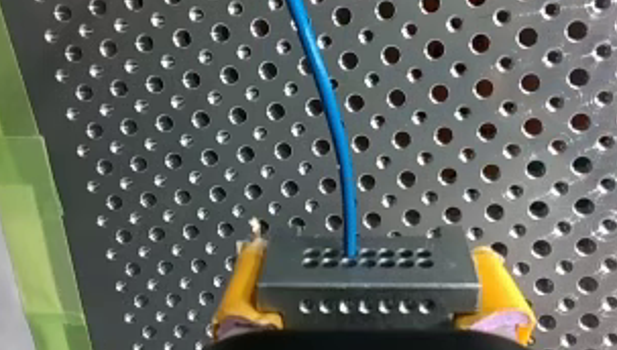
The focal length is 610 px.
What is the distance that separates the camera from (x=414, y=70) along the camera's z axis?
11.14 inches

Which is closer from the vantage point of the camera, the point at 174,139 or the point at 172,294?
the point at 174,139

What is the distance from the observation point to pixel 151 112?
1.052 feet

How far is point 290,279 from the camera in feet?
0.367

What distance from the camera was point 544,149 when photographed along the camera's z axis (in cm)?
27.4

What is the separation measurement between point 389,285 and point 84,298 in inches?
11.96

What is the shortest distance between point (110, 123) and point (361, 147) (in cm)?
13.2

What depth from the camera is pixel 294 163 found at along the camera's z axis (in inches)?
12.15

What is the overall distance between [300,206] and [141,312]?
12.1 cm

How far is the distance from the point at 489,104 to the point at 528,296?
99mm

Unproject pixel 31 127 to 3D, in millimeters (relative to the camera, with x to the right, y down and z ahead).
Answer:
(-147, -26, 343)

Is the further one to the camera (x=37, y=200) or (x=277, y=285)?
(x=37, y=200)

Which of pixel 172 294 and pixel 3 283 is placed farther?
pixel 3 283

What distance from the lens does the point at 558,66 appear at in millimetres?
261

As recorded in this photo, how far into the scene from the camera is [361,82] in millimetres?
287

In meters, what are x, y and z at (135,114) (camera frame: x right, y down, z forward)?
(-0.088, -0.031, 0.324)

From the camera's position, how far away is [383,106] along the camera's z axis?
0.287m
